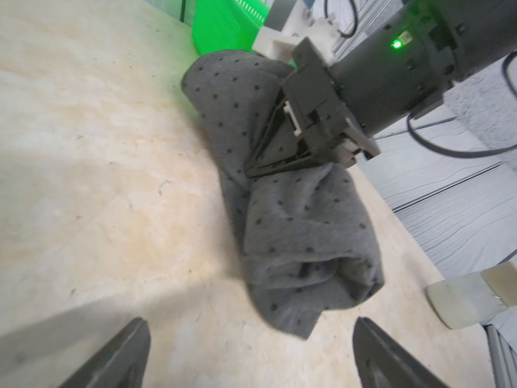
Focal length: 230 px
Query: What forward distance along the gripper's pointing direction separates the fingertips from the green basket at 231,13? Reply in plain English.
Result: Projected onto the approach axis, the distance from the fingertips to the green basket at 231,13 comes to 26.6cm.
Query: Relative to the TCP, is the green basket at 231,13 off to the right? Write 1 for yes and 0 for no.
Result: 0
